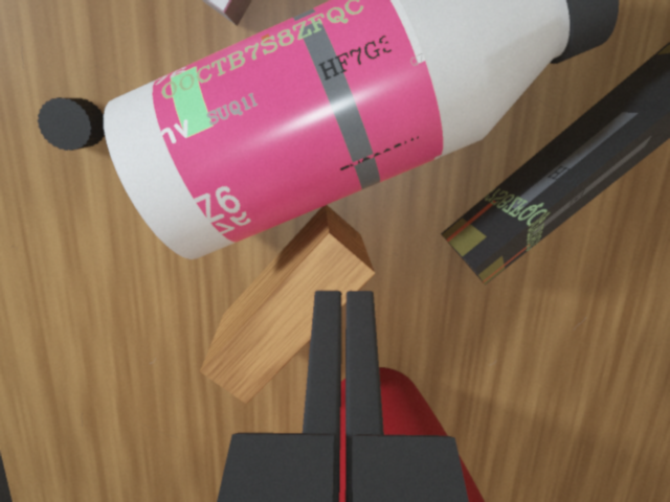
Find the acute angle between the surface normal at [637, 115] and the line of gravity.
Approx. 90 degrees.
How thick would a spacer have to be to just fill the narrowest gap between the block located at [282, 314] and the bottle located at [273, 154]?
Approx. 0.2 inches.
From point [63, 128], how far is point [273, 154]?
Approx. 3.4 inches.
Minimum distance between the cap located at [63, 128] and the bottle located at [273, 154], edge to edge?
Approx. 0.7 inches.
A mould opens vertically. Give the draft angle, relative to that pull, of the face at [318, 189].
Approx. 46 degrees.
